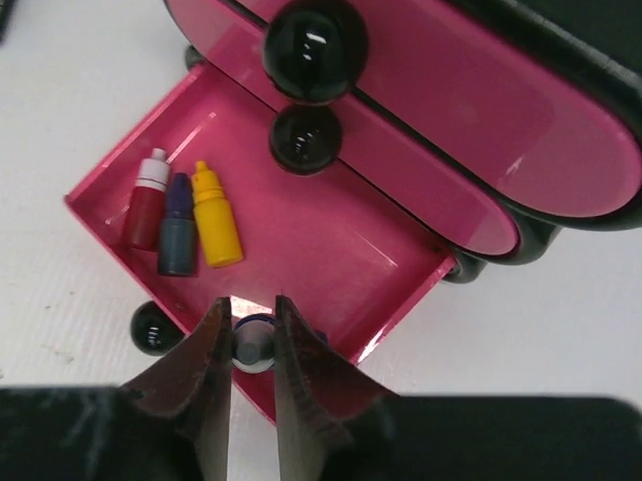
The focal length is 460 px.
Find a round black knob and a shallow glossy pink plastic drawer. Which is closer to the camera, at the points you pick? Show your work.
Round black knob: pixel (315, 43), depth ≈ 12.2 cm
Shallow glossy pink plastic drawer: pixel (341, 252), depth ≈ 26.2 cm
Compare the depths: 12.2 < 26.2
Closer to the camera: round black knob
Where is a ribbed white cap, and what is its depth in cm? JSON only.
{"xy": [152, 179], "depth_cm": 26.1}
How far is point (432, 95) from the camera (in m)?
0.132
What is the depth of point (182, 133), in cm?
27.6
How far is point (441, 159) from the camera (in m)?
0.158
